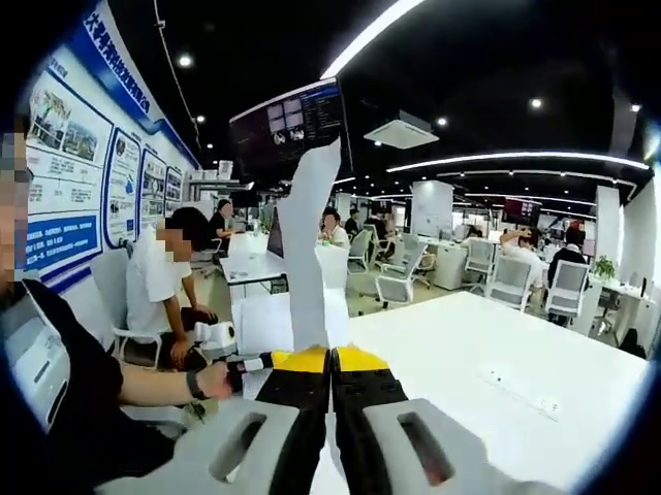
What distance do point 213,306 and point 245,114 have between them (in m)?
2.226

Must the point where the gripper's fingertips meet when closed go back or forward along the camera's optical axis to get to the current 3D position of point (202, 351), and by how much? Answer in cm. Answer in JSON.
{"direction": "forward", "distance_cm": 19.8}

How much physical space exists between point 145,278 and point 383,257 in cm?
413.6

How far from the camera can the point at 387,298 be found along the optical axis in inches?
80.16

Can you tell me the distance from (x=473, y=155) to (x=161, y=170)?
543.2cm

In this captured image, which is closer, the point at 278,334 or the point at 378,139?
the point at 278,334

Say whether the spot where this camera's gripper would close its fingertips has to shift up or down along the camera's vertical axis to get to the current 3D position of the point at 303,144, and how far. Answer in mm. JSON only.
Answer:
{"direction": "up", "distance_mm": 448}

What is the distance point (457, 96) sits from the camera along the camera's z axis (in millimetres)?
1968

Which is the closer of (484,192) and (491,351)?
(491,351)

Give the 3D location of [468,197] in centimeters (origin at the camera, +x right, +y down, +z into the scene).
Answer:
(335.3, -129.0, 444.3)

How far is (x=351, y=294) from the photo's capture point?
2655mm

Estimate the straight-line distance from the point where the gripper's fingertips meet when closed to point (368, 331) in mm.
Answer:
560

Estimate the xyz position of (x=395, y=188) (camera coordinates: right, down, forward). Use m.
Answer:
(1.555, -1.508, 4.980)

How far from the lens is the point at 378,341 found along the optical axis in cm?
58.1

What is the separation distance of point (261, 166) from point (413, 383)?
0.956m

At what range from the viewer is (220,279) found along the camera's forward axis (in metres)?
3.253

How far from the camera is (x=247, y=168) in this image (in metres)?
0.923

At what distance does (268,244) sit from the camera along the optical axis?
1031mm

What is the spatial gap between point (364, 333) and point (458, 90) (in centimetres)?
297.6

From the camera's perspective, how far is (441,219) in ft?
15.235

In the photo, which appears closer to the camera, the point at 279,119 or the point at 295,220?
the point at 295,220

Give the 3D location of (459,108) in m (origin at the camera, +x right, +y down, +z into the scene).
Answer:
(1.844, -2.040, 2.232)

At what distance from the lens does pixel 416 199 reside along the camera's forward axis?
191.20 inches

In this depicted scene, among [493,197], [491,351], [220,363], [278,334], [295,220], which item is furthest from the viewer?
[493,197]

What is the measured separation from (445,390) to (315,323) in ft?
1.459

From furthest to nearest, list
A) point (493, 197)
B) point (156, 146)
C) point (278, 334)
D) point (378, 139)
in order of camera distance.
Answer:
1. point (493, 197)
2. point (378, 139)
3. point (156, 146)
4. point (278, 334)

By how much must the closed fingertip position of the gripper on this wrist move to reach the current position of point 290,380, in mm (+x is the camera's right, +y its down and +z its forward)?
(-28, -1, -49)
